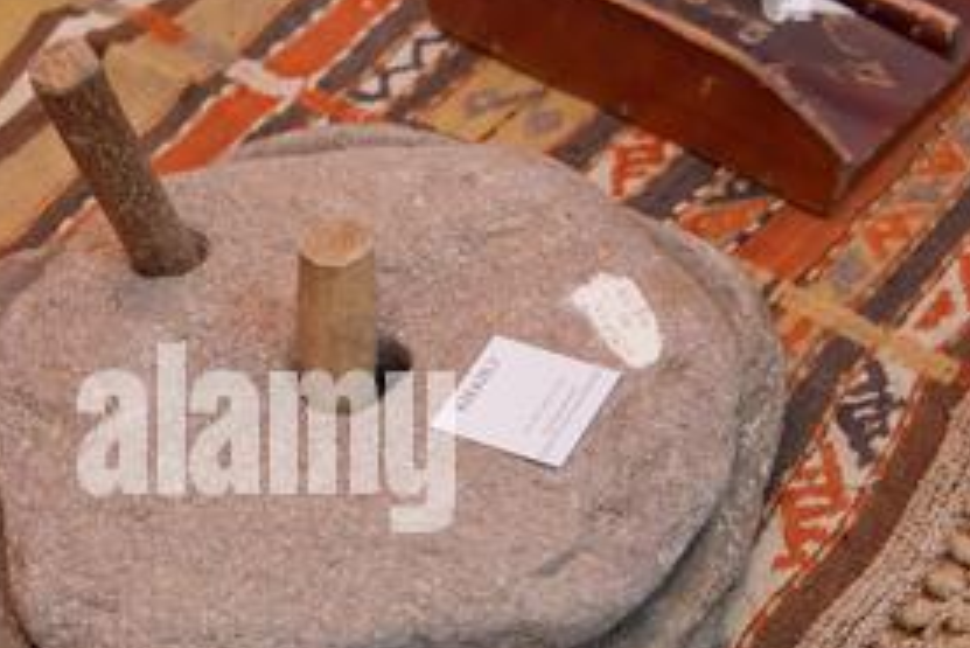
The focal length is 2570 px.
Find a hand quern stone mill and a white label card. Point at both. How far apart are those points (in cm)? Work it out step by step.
Hand quern stone mill: pixel (334, 506), depth ≈ 131.2 cm
White label card: pixel (527, 401), depth ≈ 133.8 cm
Gap across the image ≈ 11.5 cm
Depth gap = 133.8 - 131.2 = 2.6 cm
Straight-line distance = √(gap across the image² + depth gap²) = √(11.5² + 2.6²) = 11.8 cm
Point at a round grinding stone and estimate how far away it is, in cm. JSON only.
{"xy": [344, 555], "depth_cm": 129.4}
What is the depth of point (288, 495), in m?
1.318
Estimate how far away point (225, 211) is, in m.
1.433
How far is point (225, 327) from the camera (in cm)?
137.6
